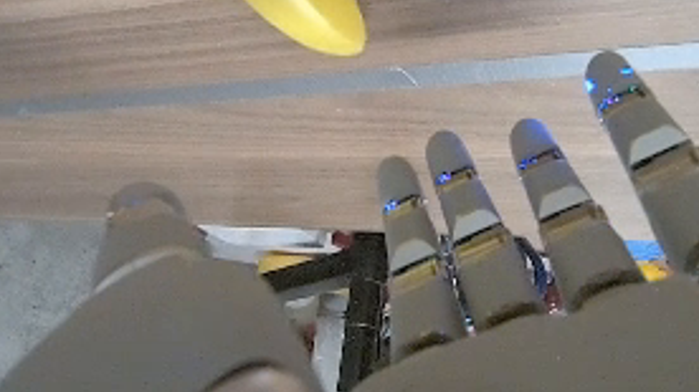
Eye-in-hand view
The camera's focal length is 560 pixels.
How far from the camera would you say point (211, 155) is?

427 mm.

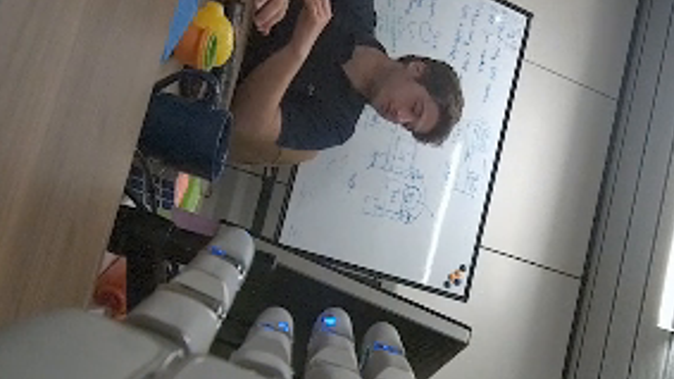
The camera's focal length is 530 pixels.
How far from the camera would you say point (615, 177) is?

2298 mm.

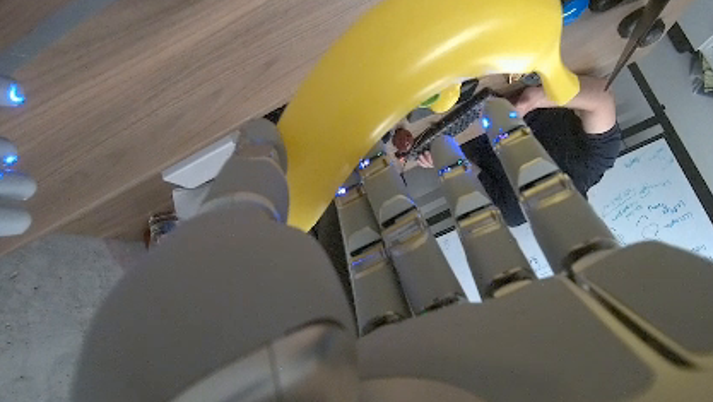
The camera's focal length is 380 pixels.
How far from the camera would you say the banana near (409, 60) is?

120 mm.

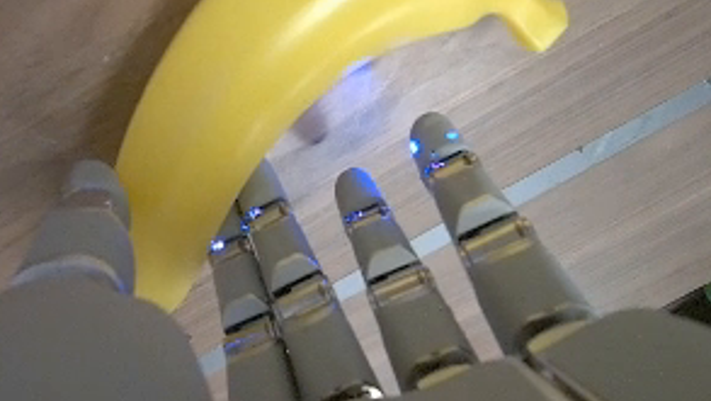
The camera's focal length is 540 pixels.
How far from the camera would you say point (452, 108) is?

220 mm.

